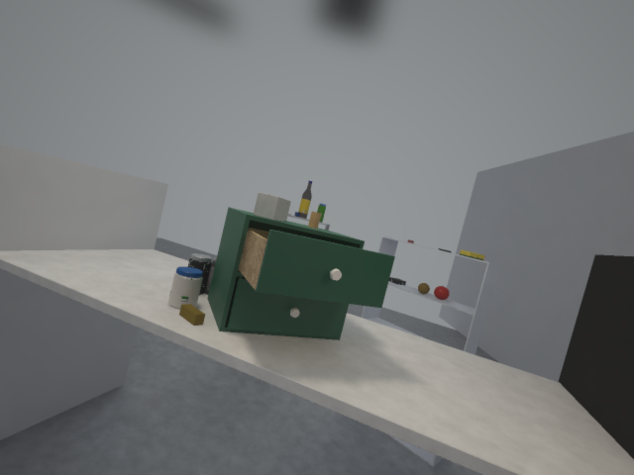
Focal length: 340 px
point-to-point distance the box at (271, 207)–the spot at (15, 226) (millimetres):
935
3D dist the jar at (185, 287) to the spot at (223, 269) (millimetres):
119
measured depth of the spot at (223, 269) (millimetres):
1029
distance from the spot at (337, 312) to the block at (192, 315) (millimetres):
423
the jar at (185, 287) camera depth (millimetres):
1002
